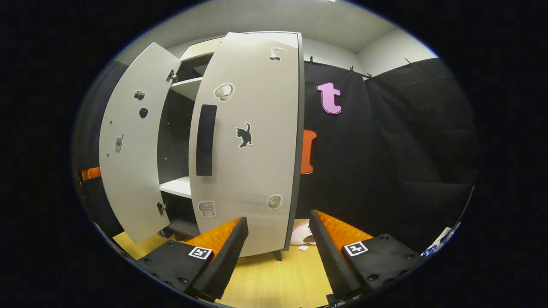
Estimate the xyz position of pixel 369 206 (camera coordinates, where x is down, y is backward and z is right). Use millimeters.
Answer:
(441, -821, 746)

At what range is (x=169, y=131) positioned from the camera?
17.28 inches

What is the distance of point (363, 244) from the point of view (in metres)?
0.06

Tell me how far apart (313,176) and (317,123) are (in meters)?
0.41

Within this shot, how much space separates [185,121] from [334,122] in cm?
92.9

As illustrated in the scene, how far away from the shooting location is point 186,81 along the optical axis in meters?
0.37

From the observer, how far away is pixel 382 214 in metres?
0.69

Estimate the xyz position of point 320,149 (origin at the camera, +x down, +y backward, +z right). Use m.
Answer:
(-0.063, -0.883, 0.305)

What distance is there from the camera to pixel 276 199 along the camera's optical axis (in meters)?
0.38

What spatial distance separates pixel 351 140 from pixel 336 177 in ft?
1.07

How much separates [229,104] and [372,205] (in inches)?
45.47

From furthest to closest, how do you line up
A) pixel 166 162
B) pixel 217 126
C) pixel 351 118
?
pixel 351 118, pixel 166 162, pixel 217 126

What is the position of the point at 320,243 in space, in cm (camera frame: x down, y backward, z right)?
(8.7, -9.4, 4.0)

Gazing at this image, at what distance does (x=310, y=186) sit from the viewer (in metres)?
0.89

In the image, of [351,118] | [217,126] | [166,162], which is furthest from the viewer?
[351,118]

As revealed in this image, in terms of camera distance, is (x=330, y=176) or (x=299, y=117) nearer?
(x=299, y=117)

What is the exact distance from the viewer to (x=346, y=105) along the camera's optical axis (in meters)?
0.87

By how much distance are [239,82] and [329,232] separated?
412 millimetres

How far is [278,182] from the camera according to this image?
37.6cm

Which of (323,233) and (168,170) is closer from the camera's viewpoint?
(323,233)

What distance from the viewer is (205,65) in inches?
18.09

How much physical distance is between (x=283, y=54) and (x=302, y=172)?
764mm

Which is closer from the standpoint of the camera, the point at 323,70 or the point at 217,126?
the point at 217,126
